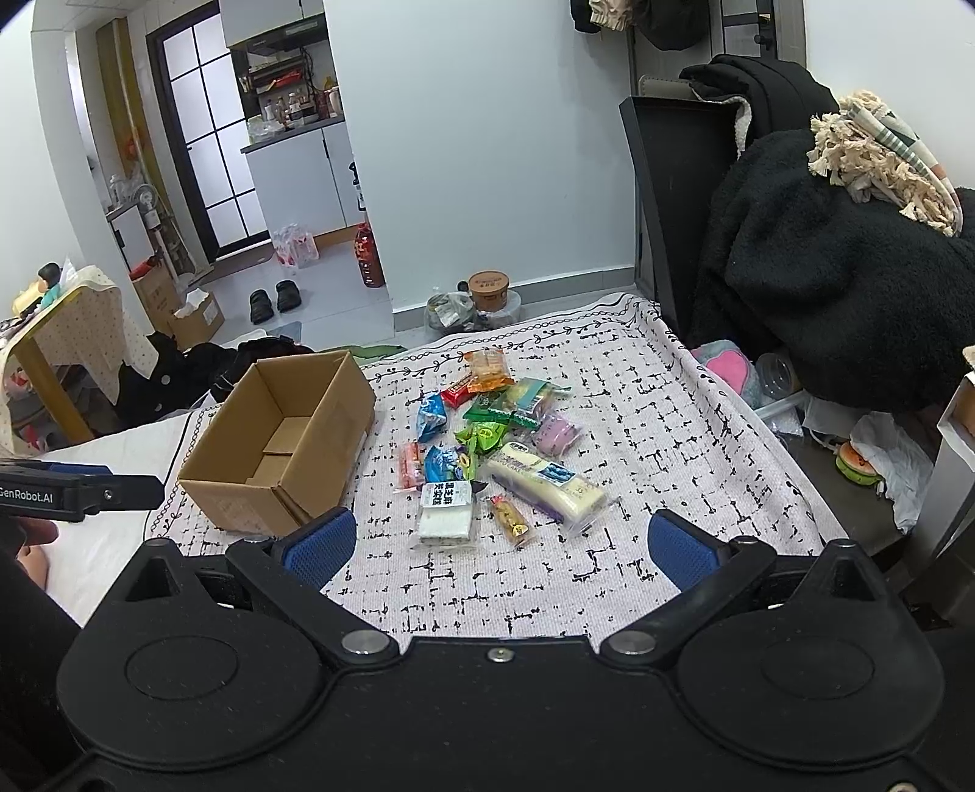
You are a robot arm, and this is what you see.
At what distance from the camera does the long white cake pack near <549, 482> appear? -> The distance between the lens and the long white cake pack near <549, 482> is 399 millimeters.
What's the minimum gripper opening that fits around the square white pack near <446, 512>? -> To grasp the square white pack near <446, 512>, the gripper must open about 52 millimeters.
